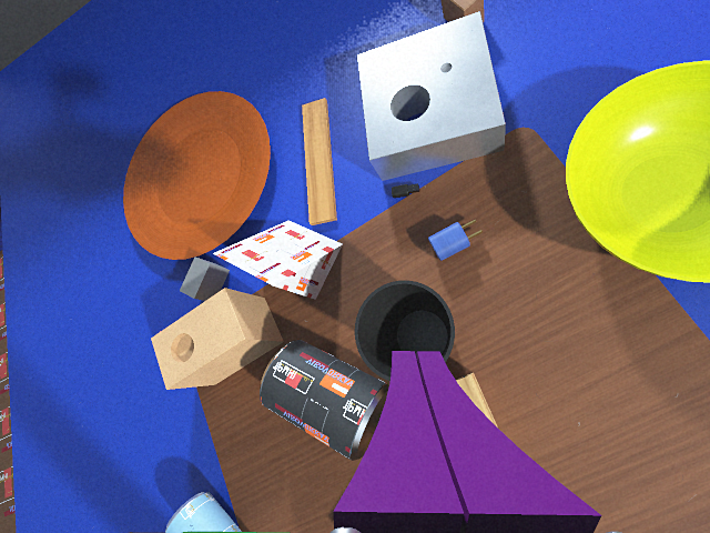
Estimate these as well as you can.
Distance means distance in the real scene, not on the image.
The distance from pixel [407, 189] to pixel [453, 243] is 9 cm.
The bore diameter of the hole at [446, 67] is 1 cm.
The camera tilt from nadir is 23 degrees.
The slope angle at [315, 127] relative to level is 0 degrees.
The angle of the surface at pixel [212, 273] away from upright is 1 degree.
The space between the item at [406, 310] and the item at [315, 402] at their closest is 2 cm.
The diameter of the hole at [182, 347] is 3 cm.
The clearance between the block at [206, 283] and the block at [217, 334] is 3 cm.
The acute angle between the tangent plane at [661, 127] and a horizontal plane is 37 degrees.
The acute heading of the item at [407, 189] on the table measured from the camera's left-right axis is 2 degrees.
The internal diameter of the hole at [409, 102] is 4 cm.
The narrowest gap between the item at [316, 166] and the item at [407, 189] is 7 cm.
